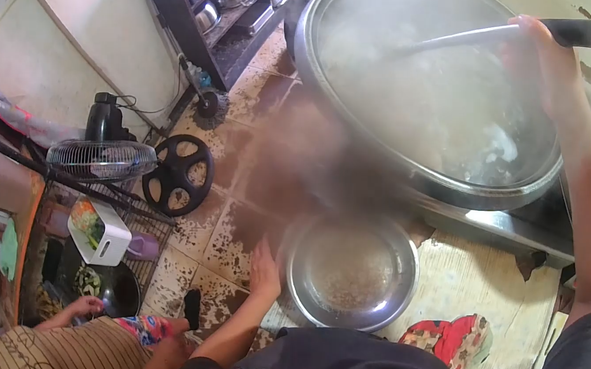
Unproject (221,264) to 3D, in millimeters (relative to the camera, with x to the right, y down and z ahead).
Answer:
(-402, 424, 1379)

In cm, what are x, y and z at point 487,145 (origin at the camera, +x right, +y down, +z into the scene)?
(31.2, -6.3, 35.9)

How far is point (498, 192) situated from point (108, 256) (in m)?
1.167

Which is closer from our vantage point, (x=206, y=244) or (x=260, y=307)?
(x=260, y=307)

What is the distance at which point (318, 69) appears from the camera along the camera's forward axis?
0.304 meters

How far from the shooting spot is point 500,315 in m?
0.456

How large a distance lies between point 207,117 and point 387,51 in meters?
1.425

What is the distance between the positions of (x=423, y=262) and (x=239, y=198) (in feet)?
3.762

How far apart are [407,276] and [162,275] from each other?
1.405 m

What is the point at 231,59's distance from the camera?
161.3 cm

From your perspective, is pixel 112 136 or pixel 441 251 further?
pixel 112 136

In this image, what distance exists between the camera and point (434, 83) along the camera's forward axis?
1.301 feet

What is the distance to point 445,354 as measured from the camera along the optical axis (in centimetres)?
42.9

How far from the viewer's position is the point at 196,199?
150.2cm

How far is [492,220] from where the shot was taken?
41.3 centimetres

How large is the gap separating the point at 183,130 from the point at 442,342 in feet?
5.609

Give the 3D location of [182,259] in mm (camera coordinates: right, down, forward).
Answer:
(-650, 425, 1416)

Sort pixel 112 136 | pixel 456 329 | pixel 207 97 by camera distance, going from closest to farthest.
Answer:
pixel 456 329, pixel 112 136, pixel 207 97

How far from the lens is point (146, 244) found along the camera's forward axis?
1.341 metres

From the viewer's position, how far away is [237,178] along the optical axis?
5.161ft

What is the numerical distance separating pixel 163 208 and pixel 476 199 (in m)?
1.579

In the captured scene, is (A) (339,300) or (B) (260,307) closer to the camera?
(B) (260,307)

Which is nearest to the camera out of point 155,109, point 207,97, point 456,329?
point 456,329
